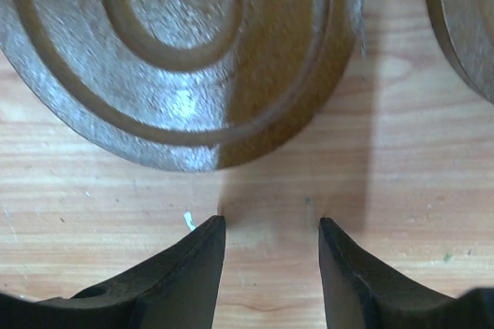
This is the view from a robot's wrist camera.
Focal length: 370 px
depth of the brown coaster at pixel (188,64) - 11.2 centimetres.
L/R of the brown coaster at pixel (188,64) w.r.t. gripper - Left.
